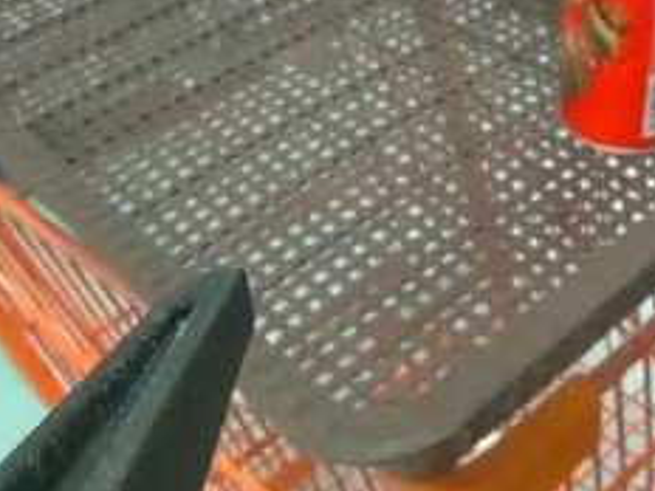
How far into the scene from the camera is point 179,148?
1.635 feet

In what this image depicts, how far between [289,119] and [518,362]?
0.259 metres

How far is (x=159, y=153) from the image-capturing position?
0.499m

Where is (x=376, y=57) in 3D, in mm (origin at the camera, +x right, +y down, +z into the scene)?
(29, -102, 527)

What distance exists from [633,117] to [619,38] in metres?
0.041

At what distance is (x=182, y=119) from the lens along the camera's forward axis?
1.692ft

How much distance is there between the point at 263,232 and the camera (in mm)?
441

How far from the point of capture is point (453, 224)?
1.393 ft

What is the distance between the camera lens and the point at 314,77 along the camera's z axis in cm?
52.3

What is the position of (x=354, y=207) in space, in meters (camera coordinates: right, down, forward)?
(0.014, -0.017, 0.444)

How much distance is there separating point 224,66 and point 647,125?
0.242 meters

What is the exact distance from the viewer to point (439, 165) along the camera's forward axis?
0.455 meters

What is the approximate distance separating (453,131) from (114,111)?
18.2 centimetres

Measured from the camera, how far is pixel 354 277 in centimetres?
41.2

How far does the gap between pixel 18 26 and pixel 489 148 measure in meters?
0.304

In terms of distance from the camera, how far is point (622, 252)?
0.958 feet

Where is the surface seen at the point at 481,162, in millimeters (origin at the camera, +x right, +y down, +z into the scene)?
(75, -40, 451)
